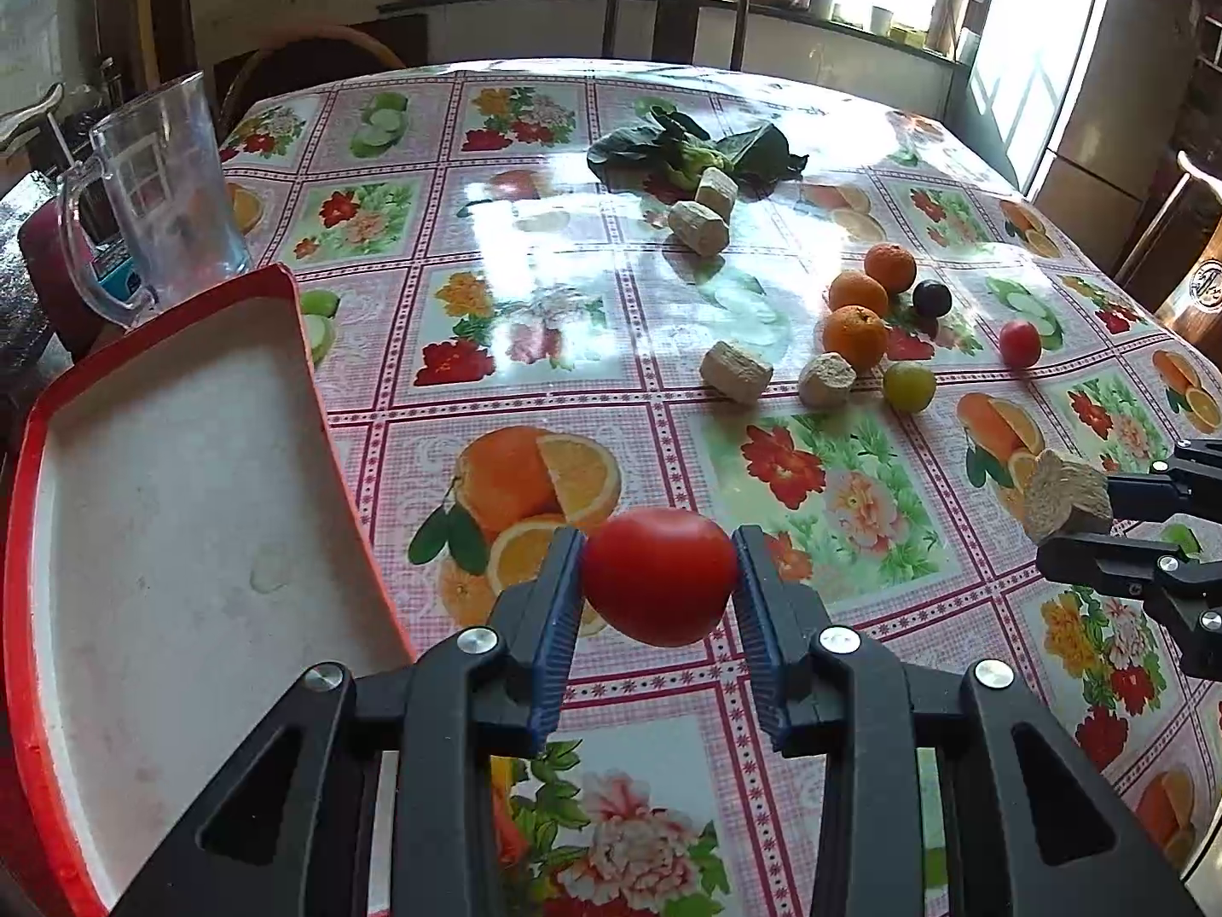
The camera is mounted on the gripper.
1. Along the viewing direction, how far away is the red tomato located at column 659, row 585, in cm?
About 10.2 centimetres.
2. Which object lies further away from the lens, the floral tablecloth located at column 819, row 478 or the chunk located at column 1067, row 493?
The floral tablecloth.
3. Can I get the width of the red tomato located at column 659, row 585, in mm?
About 32 millimetres.
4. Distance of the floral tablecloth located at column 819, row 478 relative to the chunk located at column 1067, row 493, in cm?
About 10.7 centimetres.
